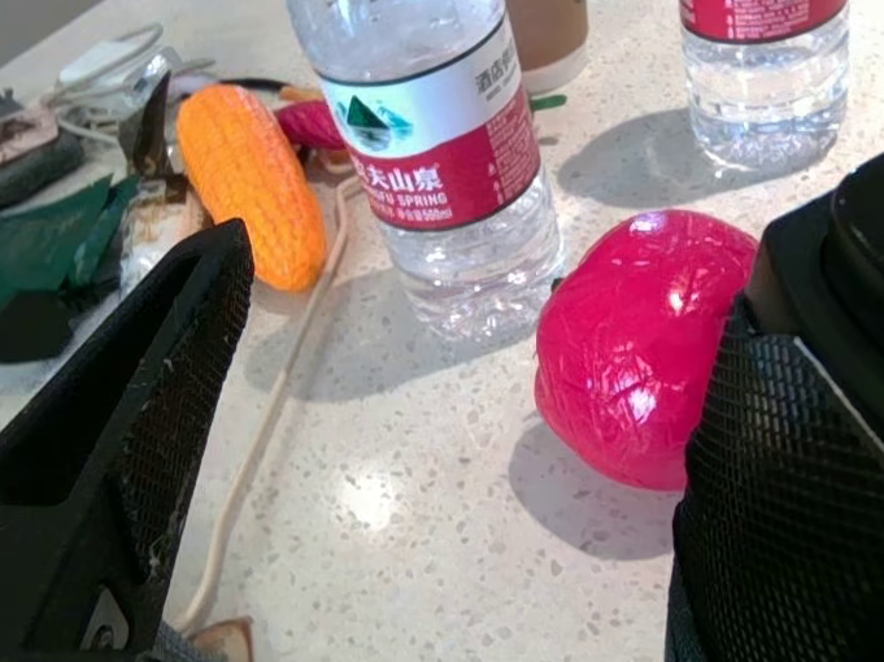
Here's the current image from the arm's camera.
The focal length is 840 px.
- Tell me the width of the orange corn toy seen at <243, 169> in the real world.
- About 5cm.
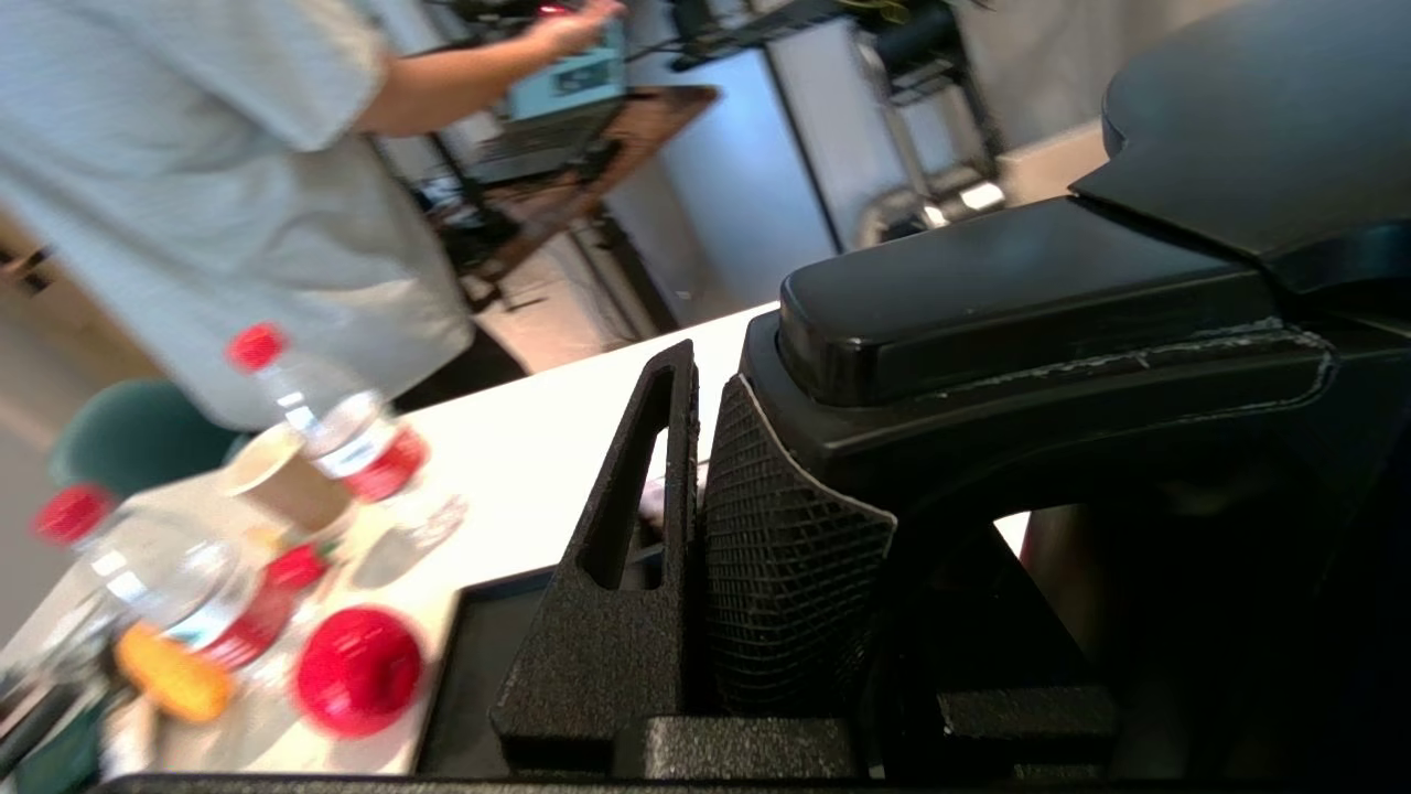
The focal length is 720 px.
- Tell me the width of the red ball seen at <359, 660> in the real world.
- About 7cm.
